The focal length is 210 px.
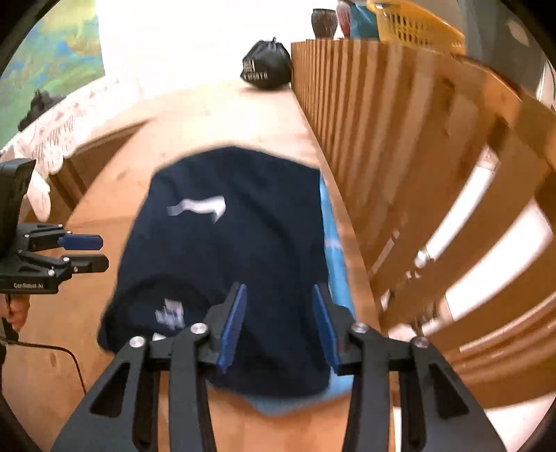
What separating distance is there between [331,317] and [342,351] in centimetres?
2.0

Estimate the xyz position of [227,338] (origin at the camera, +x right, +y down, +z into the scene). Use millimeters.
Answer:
(-19, 40, 75)

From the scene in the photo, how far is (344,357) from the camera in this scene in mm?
64

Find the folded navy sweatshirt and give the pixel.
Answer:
(222, 250)

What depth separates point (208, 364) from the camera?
0.062 m

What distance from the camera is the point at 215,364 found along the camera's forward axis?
0.203 feet

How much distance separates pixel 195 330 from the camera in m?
0.073

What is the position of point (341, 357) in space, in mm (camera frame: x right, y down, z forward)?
(23, 43, 64)

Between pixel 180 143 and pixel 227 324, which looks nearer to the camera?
pixel 227 324

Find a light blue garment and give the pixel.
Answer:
(335,250)

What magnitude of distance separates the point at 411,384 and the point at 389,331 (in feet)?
0.576

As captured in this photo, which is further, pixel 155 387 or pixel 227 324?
pixel 227 324

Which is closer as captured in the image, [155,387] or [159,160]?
[155,387]

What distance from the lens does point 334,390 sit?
161 millimetres

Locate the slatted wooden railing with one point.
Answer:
(399,146)

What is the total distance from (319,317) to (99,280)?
356mm

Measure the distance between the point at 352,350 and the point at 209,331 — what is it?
0.177 feet

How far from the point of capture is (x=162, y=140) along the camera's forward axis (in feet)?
1.793

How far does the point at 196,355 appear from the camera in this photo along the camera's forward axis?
6.2 centimetres

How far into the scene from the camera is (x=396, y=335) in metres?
0.186
